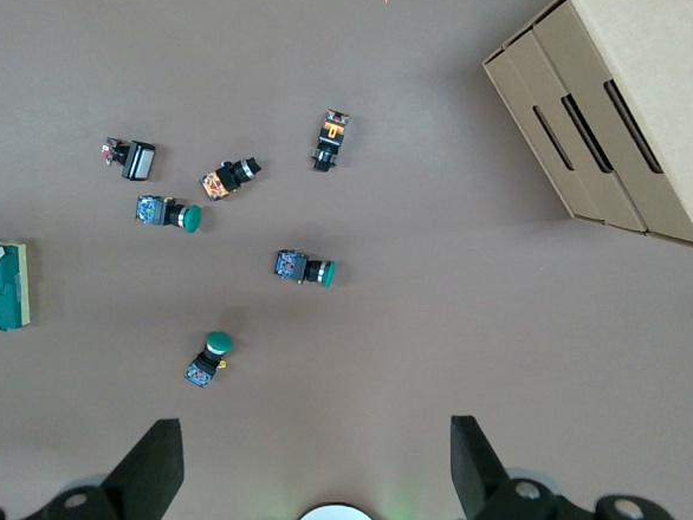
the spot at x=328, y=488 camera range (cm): 72
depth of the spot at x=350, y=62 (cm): 59
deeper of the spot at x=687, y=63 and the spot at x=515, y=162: spot at x=515, y=162
